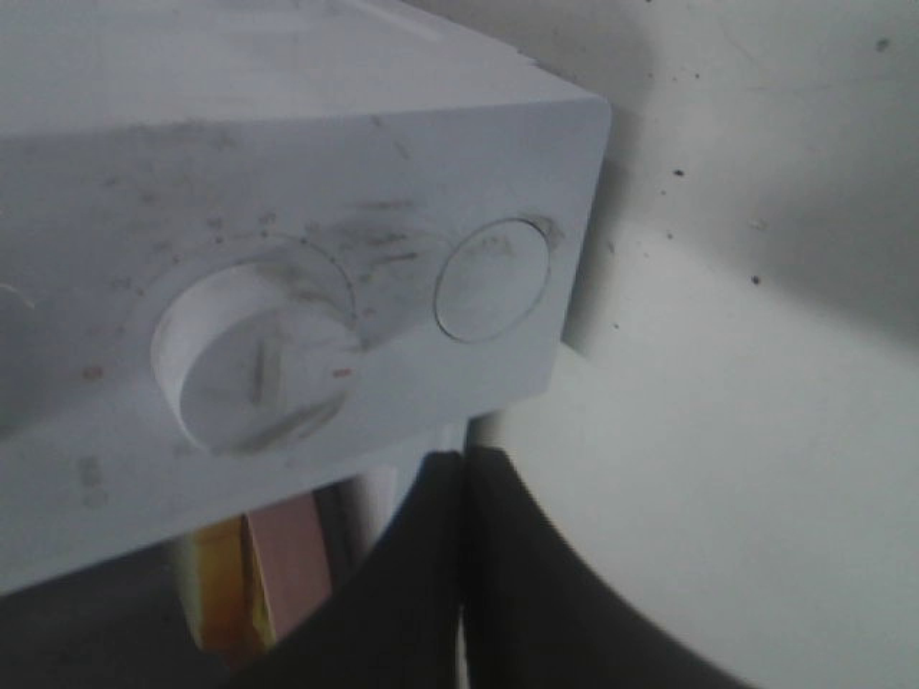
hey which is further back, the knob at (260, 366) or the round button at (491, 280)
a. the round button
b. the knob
a
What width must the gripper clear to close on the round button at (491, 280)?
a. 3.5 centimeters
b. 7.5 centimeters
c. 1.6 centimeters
a
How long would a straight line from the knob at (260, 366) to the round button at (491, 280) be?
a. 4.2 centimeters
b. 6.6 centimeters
b
